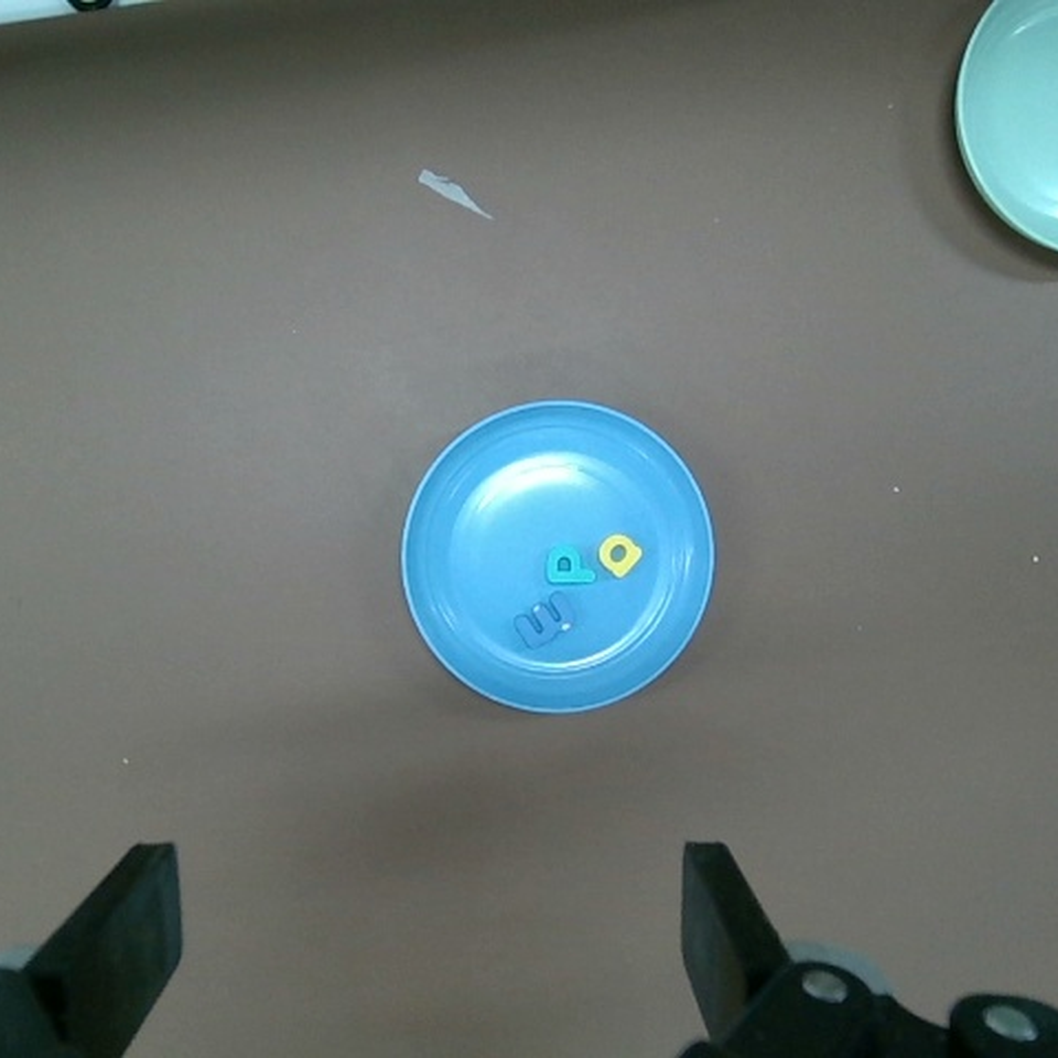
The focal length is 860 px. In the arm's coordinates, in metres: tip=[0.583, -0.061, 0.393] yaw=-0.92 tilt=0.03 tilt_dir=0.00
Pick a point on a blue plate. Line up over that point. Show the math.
Blue plate: pixel (556, 538)
Going straight down, the gripper lands at: (461, 597)
Error right in the image: about 0.062 m
Error up in the image: about 0.036 m
Image right, in the arm's axes = (cos(yaw), sin(yaw)) = (cos(-0.92), sin(-0.92)) = (0.606, -0.796)
Image up, in the arm's axes = (-sin(yaw), cos(yaw)) = (0.796, 0.606)
Move = error right * image right + error up * image up = 0.062 * (0.606, -0.796) + 0.036 * (0.796, 0.606) = (0.066, -0.028) m
New position = tip + move = (0.583, -0.061) + (0.066, -0.028) = (0.649, -0.089) m
Length of the move = sqrt(0.066^2 + (-0.028)^2) = 0.072 m
Lined up before the move (within 0.02 m)? 0.072 >= 0.02, so no
